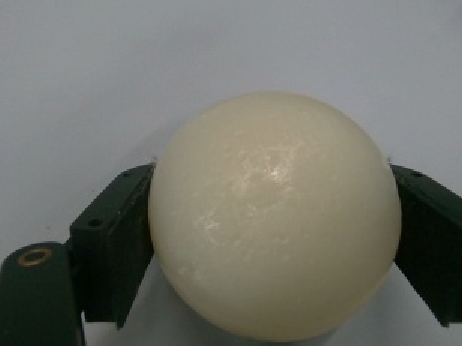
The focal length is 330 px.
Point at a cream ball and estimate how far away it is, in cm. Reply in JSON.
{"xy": [275, 204], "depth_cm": 6.9}
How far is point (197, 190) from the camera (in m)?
0.073
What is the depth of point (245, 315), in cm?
6.6
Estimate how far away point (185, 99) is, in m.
0.130
